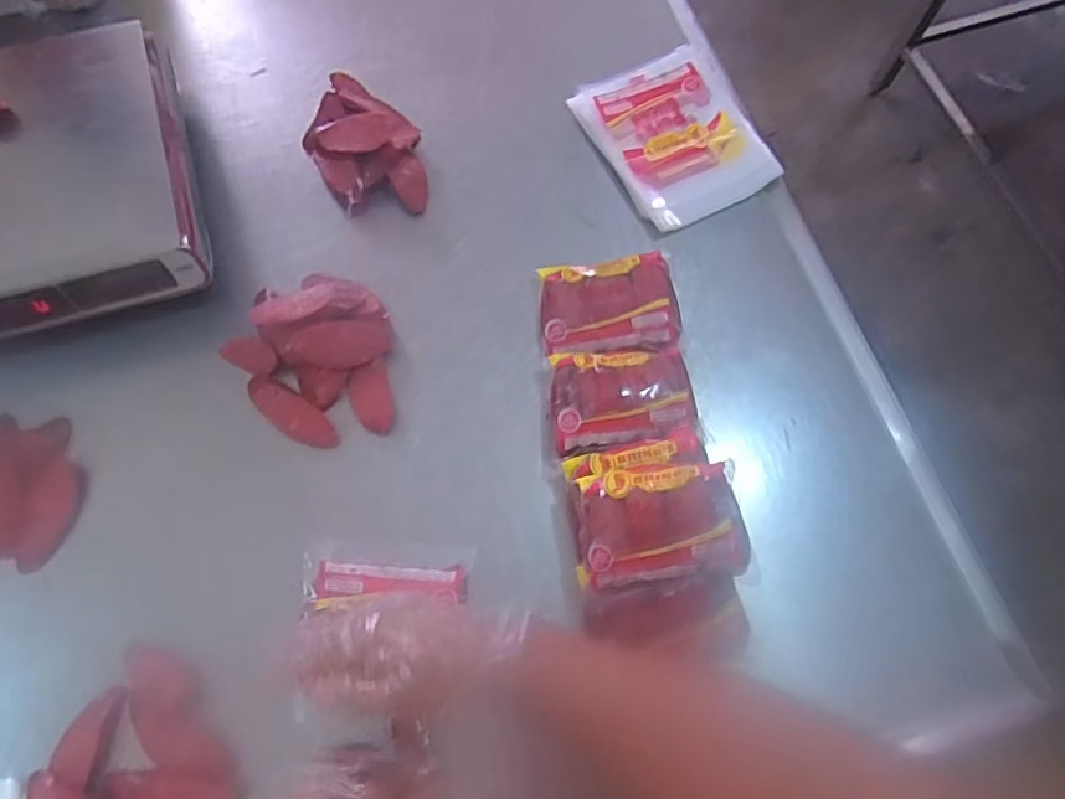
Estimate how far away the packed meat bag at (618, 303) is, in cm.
69.3
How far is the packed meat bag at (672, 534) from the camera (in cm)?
56.8
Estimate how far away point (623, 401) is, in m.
0.634
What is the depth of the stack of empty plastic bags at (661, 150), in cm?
77.1
